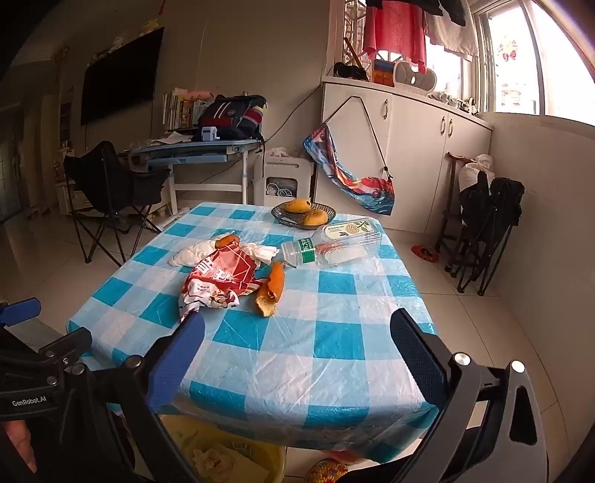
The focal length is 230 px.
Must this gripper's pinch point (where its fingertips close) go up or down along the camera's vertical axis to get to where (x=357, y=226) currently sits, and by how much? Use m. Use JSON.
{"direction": "up", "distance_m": 0.073}

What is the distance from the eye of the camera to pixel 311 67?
1186mm

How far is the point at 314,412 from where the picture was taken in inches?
6.42

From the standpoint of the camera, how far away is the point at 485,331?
0.762 metres

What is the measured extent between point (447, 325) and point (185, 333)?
108.5 cm

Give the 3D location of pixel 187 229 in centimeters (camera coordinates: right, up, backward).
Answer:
(-24.1, 4.4, -46.1)

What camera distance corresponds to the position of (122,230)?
1.293 meters

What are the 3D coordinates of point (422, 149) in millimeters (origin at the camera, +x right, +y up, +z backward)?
(774, 617, -1165)

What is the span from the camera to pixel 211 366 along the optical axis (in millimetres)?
193

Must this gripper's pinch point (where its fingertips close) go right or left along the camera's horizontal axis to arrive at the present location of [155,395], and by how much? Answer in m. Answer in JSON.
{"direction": "left", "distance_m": 0.050}

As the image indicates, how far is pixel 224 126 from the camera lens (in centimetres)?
101.3

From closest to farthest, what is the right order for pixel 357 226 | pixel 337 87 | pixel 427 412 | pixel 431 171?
1. pixel 427 412
2. pixel 357 226
3. pixel 337 87
4. pixel 431 171

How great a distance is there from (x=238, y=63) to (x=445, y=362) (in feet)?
6.012

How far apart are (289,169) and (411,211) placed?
829 millimetres

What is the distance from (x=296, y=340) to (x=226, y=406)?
105 mm

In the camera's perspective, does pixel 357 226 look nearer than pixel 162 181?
Yes

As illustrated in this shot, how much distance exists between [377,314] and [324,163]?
1123 mm

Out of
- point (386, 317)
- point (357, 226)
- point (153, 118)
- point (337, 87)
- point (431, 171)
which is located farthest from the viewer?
point (153, 118)

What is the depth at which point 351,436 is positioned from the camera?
0.614 ft

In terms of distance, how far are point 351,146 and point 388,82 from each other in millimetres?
716

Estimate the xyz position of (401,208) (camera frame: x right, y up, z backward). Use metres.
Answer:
(0.672, 0.263, -1.365)

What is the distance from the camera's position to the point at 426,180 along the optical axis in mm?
1253

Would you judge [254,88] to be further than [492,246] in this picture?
Yes

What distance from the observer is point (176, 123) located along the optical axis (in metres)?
1.273

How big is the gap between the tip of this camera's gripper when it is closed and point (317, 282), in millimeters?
209

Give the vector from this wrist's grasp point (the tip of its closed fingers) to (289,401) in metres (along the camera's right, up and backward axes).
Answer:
(-0.008, -0.098, -0.040)

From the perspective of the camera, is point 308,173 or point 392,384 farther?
point 308,173
